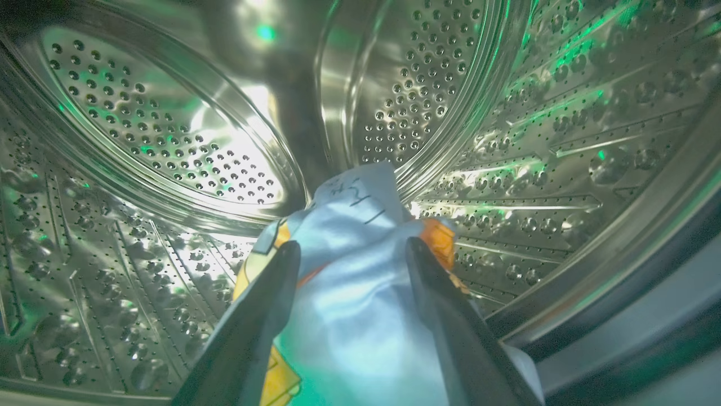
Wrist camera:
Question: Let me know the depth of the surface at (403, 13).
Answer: 256 millimetres

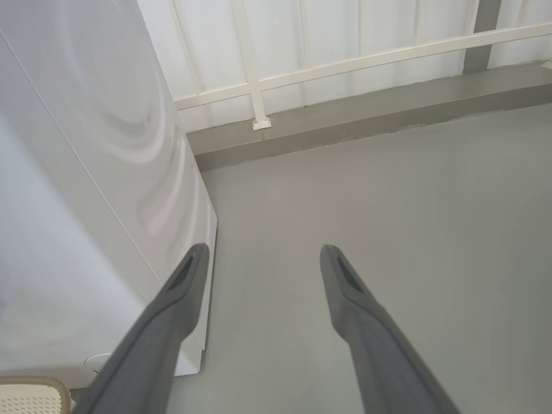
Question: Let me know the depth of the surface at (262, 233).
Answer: 771 millimetres

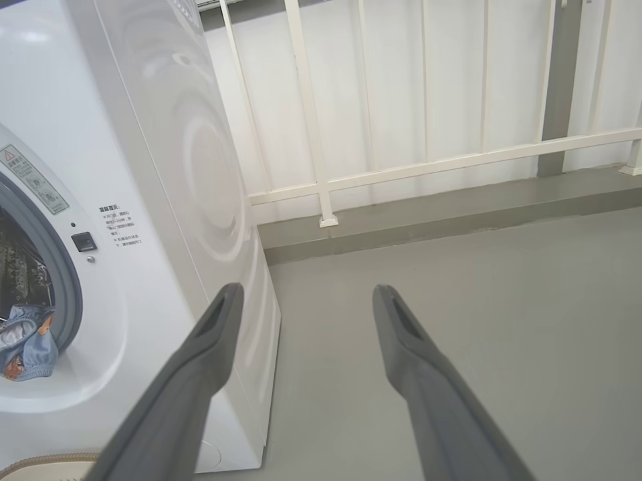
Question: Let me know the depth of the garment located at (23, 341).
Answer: 405 millimetres

